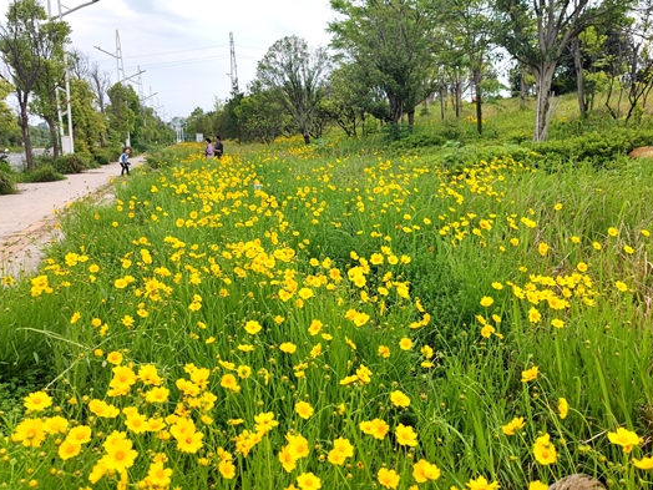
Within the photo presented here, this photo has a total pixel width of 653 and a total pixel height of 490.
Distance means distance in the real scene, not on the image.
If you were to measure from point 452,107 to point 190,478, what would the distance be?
1166 inches

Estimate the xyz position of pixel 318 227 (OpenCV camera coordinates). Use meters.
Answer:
(-0.07, -0.15, 4.07)

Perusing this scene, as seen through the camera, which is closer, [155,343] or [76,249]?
[155,343]

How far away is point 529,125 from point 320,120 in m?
10.3

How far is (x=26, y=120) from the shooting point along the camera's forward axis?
14.8m

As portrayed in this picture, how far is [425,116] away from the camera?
2701cm

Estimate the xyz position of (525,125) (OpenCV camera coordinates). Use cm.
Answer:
(697, -419, 1605)

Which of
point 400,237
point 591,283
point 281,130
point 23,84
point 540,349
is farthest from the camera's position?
point 281,130

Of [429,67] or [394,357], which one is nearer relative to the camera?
[394,357]

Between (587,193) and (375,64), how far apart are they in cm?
1351

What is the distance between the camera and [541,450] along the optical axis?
114cm

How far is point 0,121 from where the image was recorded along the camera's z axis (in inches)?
481

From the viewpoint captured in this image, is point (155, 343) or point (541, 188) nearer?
point (155, 343)

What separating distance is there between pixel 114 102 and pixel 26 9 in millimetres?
25989

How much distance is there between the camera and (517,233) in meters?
3.54

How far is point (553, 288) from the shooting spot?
278 cm

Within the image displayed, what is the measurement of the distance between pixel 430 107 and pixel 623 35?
1942 cm

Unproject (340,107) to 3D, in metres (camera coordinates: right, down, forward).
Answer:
(0.67, -6.30, 21.30)

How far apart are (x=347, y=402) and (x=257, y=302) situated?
85cm

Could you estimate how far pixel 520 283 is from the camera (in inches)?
108

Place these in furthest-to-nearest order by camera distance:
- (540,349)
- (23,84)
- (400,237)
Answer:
(23,84), (400,237), (540,349)

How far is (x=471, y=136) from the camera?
567 inches

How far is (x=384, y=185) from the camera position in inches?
193
